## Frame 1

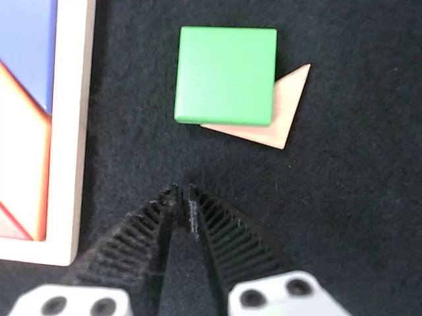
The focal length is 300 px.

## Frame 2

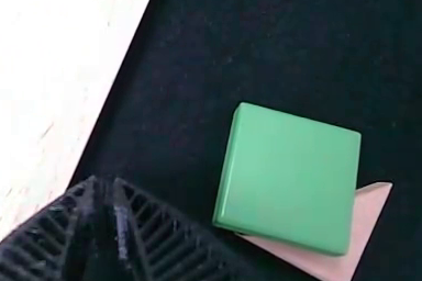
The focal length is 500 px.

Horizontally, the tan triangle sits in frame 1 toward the right.
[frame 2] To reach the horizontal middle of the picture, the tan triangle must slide left.
